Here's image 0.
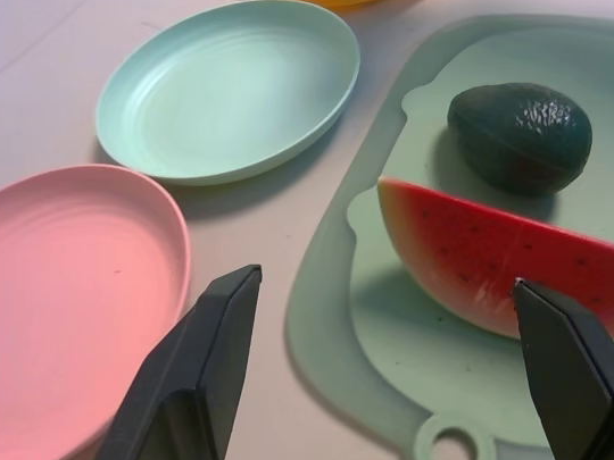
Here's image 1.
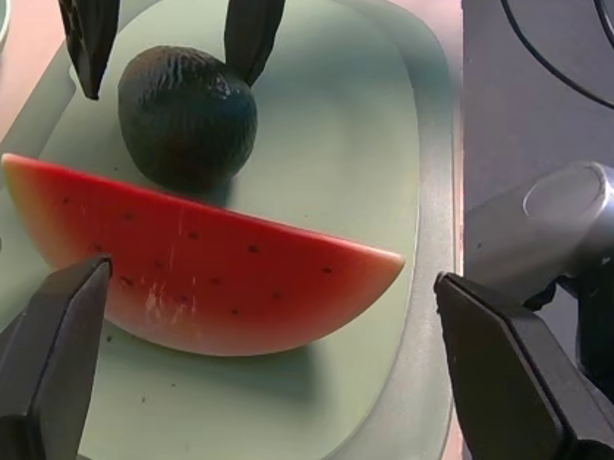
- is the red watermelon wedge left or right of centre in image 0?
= right
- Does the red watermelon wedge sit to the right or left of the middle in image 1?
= left
